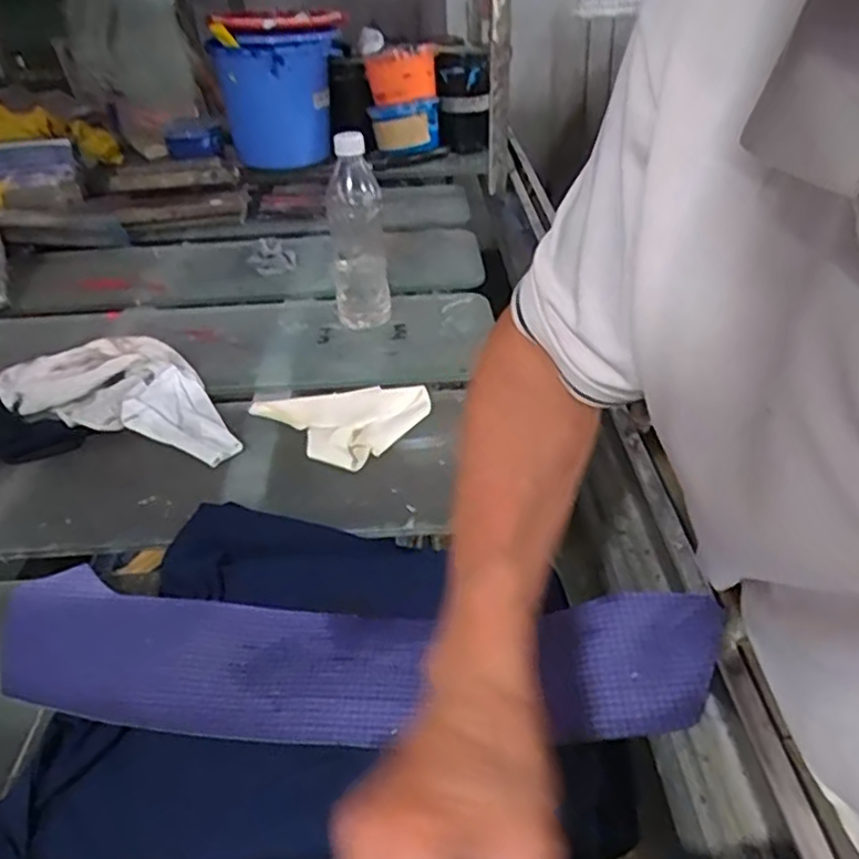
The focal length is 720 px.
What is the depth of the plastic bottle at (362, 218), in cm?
78.1
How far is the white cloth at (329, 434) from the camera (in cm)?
67.5
